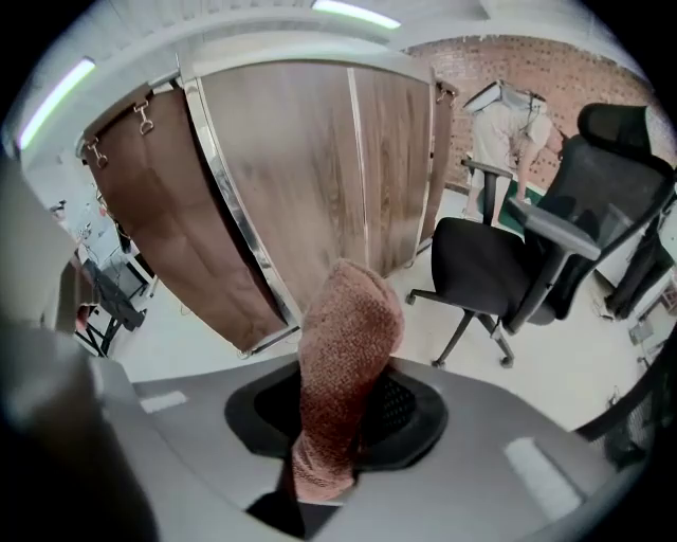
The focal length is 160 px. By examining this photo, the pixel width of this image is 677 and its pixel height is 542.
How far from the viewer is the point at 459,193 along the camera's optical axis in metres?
2.027

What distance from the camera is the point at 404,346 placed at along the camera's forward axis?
2.358 ft

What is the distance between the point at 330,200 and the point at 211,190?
12.29 inches

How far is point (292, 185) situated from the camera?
0.358 m

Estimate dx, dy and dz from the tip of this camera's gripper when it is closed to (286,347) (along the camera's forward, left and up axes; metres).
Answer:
(0.634, 0.266, -0.328)

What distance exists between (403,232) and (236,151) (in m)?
0.686

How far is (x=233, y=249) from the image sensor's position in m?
0.391

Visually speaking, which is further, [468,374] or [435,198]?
[435,198]

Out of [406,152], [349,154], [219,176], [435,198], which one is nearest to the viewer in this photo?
[219,176]

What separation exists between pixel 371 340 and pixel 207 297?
0.566m

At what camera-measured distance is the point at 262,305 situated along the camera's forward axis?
544 mm

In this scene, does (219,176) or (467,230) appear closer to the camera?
(219,176)

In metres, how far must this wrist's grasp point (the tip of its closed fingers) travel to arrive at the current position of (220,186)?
0.376

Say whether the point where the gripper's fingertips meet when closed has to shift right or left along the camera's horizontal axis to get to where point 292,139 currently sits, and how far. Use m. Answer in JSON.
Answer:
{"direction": "left", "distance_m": 0.101}

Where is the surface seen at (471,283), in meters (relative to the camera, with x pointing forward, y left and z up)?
(0.406, -0.398, -0.033)

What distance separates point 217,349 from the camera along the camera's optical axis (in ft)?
2.512

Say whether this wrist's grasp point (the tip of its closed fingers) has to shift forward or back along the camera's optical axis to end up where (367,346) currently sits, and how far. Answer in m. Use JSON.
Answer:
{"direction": "back", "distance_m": 0.042}

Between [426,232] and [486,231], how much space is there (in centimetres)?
38.2

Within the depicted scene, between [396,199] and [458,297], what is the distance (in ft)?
1.351

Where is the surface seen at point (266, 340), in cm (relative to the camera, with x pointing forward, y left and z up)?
(66.4, 34.1, -31.3)

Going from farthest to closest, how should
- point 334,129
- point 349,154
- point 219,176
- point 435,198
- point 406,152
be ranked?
1. point 435,198
2. point 406,152
3. point 349,154
4. point 334,129
5. point 219,176

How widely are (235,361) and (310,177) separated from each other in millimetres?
951

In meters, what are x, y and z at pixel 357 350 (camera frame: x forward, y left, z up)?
(0.065, -0.007, -0.034)

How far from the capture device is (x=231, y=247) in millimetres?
386

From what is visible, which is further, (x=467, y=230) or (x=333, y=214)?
(x=467, y=230)

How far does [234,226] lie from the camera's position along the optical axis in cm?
37.8

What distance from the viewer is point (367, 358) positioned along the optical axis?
0.064 meters
